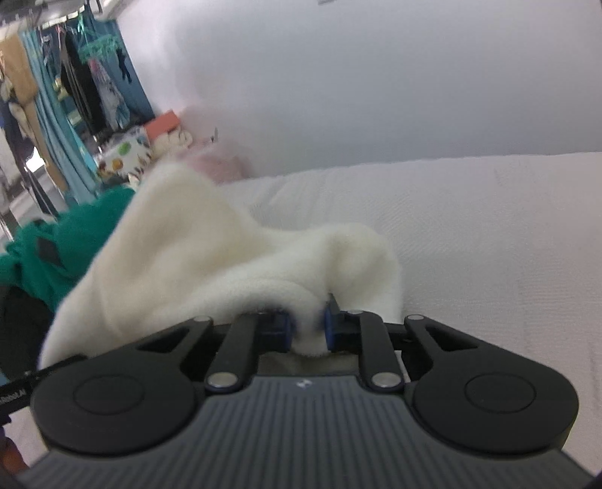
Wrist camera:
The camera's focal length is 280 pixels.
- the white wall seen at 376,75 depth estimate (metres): 1.126
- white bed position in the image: 470,226
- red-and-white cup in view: No
